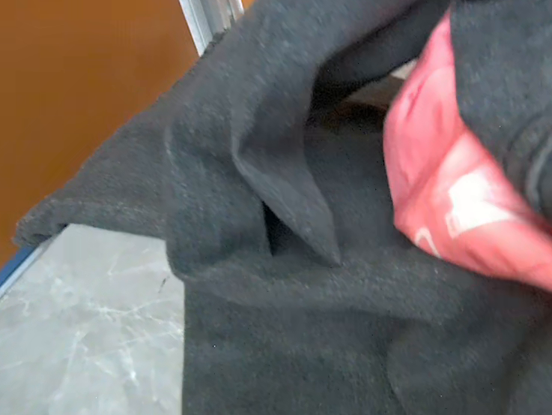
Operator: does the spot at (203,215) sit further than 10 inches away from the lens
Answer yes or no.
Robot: no
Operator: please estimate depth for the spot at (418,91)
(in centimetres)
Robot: approximately 15.5 centimetres
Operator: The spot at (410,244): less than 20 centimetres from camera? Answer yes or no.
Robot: yes
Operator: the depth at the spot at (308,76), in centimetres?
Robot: approximately 13.3 centimetres
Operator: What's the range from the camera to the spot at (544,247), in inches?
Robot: approximately 3.3 inches
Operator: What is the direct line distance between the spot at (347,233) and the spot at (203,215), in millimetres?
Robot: approximately 48 millimetres
